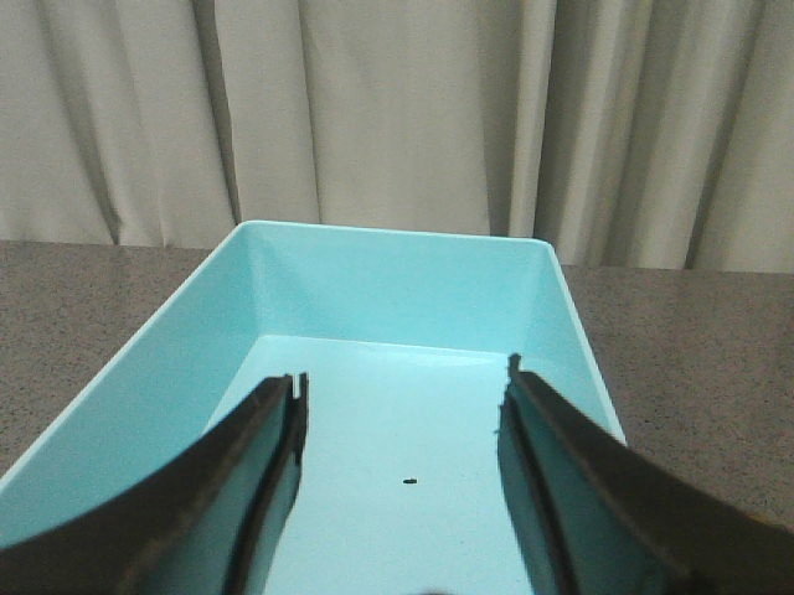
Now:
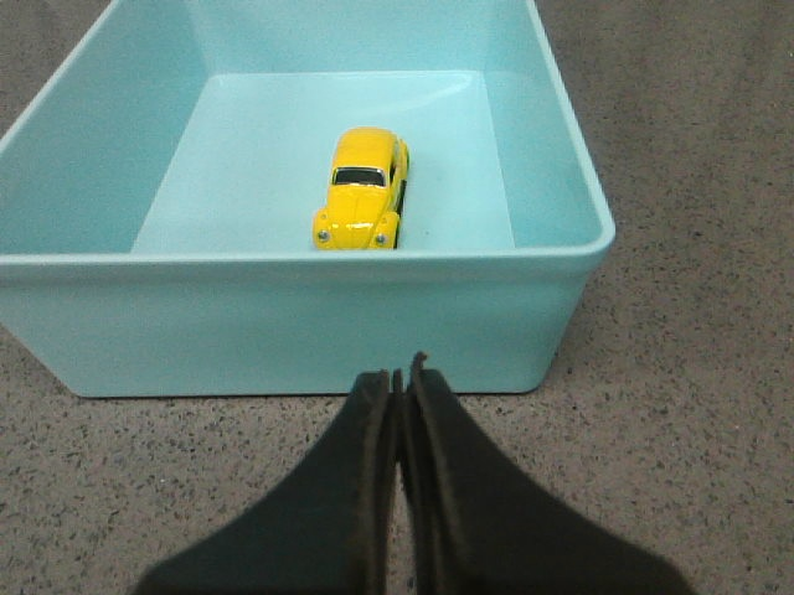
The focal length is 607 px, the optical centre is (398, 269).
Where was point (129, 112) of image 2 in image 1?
[179, 379]
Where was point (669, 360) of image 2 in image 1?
out of view
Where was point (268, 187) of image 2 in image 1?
hidden
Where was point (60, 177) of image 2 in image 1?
[98, 455]
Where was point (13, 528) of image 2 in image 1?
out of view
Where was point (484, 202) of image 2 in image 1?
hidden
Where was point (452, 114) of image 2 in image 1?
[490, 399]
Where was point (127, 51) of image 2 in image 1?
[191, 322]
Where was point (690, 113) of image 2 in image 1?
[734, 426]
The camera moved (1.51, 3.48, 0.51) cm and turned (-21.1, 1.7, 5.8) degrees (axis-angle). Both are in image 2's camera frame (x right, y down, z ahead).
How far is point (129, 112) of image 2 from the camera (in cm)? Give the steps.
Same point in image 1: (179, 379)
Lens distortion: small
With the camera's turn undone = (179, 379) rotated by (21.1, -1.7, -5.8) degrees = (160, 176)
Shift in y = 176 − 112 = 64 px
Pixels from centre = 176 − 269 = -93 px
Depth = (focal length × move down − pixels from centre × move ahead) / shift = (607 × 3.48 − (-93) × 0.51) / 64 = (2112.36 − (-47.43)) / 64 = 2159.79 / 64 = 33.7 cm
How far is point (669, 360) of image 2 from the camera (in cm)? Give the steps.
Same point in image 1: out of view, so can't triangulate
Depth by eye ≈ 28.9 cm
